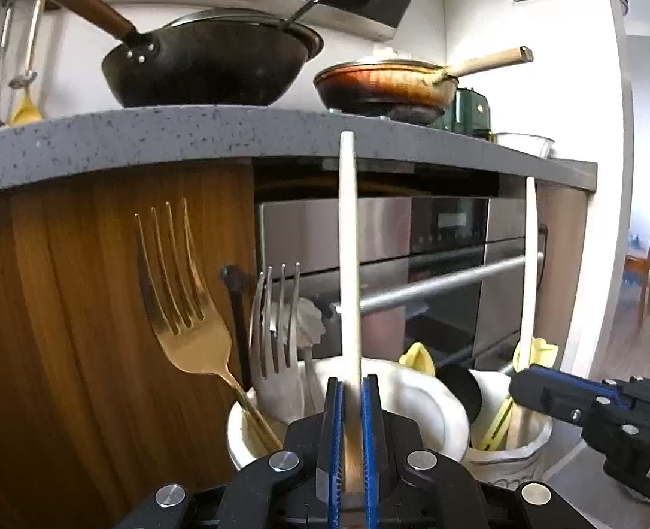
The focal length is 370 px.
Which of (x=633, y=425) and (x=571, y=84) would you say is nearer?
(x=633, y=425)

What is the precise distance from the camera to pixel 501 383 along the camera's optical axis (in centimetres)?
19.2

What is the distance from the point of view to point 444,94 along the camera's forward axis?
68.5cm

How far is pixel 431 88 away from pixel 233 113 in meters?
0.53

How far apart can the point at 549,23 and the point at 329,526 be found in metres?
1.38

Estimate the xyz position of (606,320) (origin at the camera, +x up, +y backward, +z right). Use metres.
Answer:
(-0.162, -0.941, 0.916)

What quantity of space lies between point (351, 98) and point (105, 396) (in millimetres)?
670

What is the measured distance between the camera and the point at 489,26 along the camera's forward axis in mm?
1044

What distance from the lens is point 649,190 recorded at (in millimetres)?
2366

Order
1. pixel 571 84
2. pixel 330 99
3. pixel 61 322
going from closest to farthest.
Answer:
pixel 61 322
pixel 330 99
pixel 571 84

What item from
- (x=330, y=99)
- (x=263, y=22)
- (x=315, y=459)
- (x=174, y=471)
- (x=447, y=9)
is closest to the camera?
(x=315, y=459)

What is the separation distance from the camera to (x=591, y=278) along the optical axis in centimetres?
92.4

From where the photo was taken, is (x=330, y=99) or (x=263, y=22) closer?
(x=263, y=22)

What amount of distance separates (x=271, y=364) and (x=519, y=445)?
13.7 centimetres

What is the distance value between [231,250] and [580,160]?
3.542ft

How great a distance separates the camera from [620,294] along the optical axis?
7.187 feet

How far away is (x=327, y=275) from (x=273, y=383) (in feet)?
0.85

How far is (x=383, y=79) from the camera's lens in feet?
2.10

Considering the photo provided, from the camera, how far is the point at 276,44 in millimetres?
469

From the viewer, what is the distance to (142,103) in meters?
0.47

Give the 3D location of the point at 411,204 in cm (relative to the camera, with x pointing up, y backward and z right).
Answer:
(7.6, -44.8, 10.7)

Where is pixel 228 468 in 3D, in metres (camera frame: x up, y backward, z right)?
(-0.223, -0.357, -0.113)
